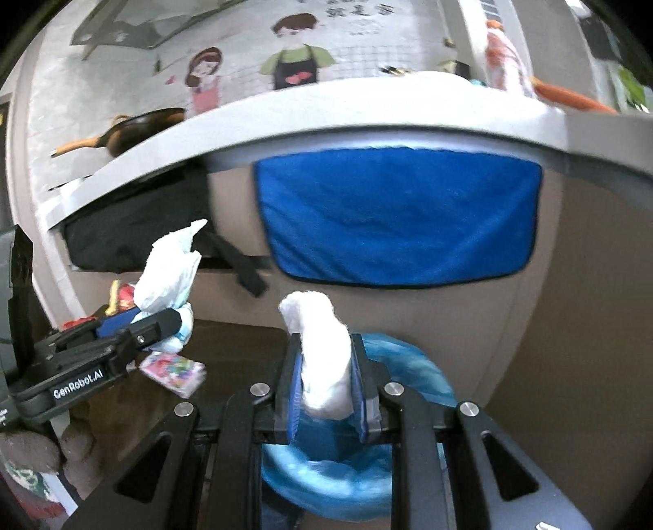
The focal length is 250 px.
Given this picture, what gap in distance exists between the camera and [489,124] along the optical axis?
7.32 inches

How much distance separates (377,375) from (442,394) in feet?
0.731

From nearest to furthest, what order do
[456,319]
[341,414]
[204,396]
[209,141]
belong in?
[341,414] → [209,141] → [204,396] → [456,319]

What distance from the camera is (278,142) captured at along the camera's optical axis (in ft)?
0.893

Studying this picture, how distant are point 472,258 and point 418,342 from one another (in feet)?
0.519

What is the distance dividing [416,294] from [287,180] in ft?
0.728

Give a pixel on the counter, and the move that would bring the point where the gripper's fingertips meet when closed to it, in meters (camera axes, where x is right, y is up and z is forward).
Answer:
[367,118], offset (0.043, 0.196, 0.087)

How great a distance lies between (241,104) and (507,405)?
24.74 inches

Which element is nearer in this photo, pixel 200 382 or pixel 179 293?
pixel 179 293

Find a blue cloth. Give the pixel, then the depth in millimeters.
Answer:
[400,220], 270 millimeters

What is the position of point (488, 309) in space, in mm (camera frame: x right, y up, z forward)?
(241, -48, 312)

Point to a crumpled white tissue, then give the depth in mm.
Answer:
[323,347], 104 mm

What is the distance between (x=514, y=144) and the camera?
0.692ft

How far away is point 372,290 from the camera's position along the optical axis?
0.335 metres

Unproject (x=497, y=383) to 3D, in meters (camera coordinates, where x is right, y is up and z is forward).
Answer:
(0.343, -0.213, 0.379)

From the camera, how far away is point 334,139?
0.263 m

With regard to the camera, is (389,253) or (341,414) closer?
(341,414)

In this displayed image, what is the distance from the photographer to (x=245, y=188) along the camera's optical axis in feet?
0.989

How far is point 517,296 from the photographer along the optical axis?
29.1cm

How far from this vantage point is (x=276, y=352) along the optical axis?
35.8cm
